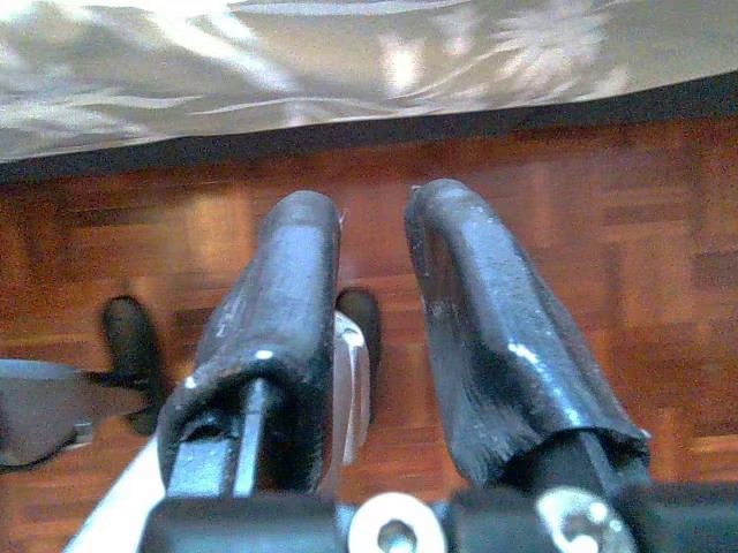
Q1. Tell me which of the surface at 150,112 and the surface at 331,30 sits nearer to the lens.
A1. the surface at 331,30

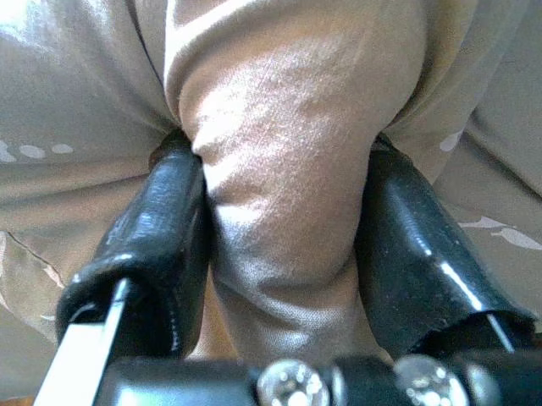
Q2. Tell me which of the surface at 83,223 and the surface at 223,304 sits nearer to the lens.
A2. the surface at 223,304

